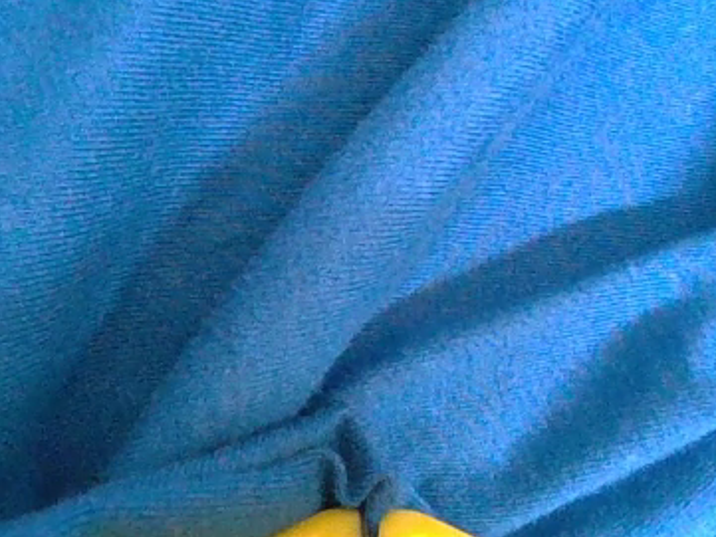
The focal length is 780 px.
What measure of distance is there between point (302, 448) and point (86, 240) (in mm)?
33

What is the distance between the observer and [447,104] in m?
0.09

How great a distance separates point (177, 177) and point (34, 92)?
0.02m

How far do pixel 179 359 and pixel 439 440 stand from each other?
31 mm

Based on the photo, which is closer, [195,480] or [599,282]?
[195,480]

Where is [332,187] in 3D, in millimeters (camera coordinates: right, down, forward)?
(-3, -9, 88)

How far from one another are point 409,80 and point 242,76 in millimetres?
20

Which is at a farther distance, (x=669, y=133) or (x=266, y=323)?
(x=669, y=133)

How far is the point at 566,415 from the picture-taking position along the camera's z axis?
0.317 feet

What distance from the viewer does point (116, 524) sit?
0.07m

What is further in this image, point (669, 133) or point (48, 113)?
point (669, 133)

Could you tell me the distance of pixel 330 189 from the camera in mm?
88

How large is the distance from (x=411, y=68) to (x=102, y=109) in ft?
0.12

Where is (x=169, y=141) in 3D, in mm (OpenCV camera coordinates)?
(-22, -15, 89)

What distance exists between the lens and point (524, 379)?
0.10 metres

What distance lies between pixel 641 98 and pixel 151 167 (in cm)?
6.7

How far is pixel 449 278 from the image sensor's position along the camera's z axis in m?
0.10

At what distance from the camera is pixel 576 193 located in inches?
4.04

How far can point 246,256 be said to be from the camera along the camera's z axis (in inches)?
3.62

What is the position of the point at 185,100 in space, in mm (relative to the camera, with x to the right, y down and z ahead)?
(-20, -19, 90)

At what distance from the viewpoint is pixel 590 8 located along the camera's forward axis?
103 mm
